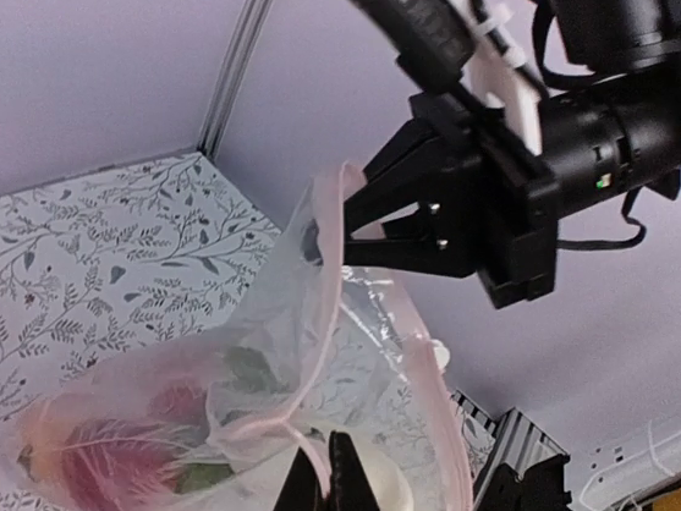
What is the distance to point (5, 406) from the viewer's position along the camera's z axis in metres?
0.294

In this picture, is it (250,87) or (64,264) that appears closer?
(64,264)

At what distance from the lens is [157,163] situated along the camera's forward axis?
2.132 feet

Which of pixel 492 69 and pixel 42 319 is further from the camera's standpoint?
pixel 42 319

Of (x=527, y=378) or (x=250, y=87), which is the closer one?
(x=527, y=378)

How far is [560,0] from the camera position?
0.491 feet

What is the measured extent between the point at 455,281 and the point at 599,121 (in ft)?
1.507

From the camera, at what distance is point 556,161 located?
0.156m

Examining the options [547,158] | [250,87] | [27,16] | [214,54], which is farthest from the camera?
[250,87]

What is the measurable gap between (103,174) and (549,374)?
2.477 feet

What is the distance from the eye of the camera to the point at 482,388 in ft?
2.085

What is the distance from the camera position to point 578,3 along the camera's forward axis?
141mm

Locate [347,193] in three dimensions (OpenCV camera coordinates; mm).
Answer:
(3, -27, 180)

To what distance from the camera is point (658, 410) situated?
482 mm

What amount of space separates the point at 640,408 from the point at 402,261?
0.579m

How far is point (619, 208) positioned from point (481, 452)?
376 millimetres

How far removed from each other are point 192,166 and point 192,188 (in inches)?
2.51

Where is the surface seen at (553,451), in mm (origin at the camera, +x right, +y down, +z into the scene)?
(352, 325, 578)

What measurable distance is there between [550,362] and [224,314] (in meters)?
0.470

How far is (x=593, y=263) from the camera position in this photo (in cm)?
47.9

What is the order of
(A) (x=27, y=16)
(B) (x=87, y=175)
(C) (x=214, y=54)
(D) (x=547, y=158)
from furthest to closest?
(C) (x=214, y=54), (B) (x=87, y=175), (A) (x=27, y=16), (D) (x=547, y=158)

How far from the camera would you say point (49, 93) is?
43.2 cm

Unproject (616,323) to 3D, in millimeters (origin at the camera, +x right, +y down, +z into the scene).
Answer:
(380, 97, 485)
